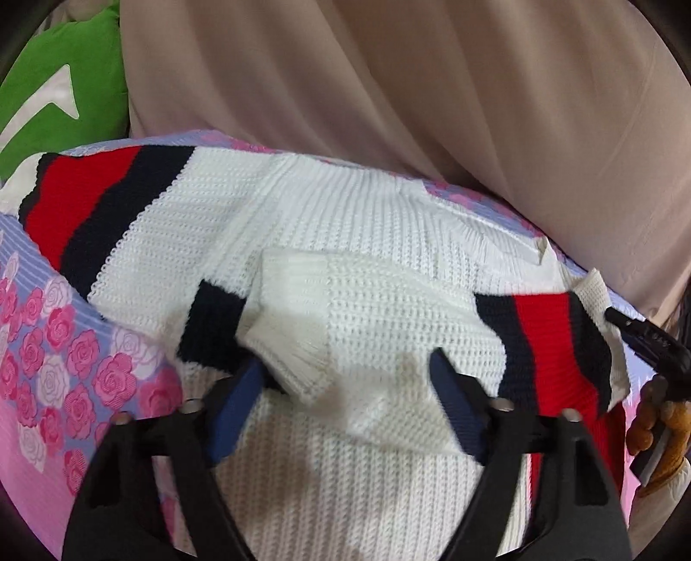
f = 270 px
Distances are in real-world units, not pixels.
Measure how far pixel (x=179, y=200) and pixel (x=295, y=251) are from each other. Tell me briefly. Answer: They're about 8.7 centimeters apart.
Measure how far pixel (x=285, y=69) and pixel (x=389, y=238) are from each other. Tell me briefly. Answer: They're about 19.2 centimeters apart.
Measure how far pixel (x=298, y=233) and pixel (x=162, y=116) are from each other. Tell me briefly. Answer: They're about 27.7 centimeters apart.
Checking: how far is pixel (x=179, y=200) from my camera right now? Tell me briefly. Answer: Estimated at 14.3 centimeters.
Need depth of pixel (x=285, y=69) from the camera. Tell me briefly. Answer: Its depth is about 18.7 centimeters.
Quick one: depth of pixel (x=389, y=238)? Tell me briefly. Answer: The depth is 17.2 centimeters.
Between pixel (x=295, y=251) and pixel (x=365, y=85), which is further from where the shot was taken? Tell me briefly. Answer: The more distant is pixel (x=365, y=85).
